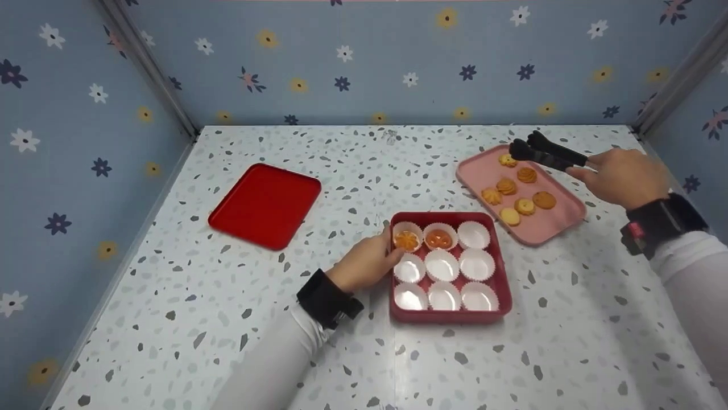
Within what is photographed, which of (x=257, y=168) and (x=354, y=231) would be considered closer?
(x=354, y=231)

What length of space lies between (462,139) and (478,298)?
0.412 meters

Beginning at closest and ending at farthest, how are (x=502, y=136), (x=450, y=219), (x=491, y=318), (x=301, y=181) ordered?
(x=491, y=318)
(x=450, y=219)
(x=301, y=181)
(x=502, y=136)

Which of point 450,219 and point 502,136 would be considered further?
point 502,136

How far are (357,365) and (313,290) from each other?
0.488 feet

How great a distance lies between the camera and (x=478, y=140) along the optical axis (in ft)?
2.438

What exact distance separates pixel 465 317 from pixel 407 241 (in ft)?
0.541

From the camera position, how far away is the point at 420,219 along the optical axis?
564 millimetres

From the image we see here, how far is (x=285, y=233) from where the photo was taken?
60.3 centimetres

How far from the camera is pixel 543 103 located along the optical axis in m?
0.748

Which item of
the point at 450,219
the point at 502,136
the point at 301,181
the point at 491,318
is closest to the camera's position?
the point at 491,318

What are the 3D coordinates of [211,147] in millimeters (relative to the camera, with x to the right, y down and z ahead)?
(-407, -154, 757)

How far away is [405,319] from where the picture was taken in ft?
1.609

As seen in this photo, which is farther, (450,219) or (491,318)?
(450,219)

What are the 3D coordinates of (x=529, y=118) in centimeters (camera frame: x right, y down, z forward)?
(40.6, -23.3, 77.3)

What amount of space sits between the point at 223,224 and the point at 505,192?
0.592 meters

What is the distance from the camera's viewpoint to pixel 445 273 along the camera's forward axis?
1.688 ft

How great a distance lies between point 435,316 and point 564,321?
0.210 m

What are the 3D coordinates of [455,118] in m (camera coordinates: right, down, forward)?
(0.216, -0.236, 0.780)

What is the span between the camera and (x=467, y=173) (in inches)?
26.28

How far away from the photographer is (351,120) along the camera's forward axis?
79.0 centimetres

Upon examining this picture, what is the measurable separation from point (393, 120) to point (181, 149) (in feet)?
1.892

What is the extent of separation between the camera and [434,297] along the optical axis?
49.0 cm
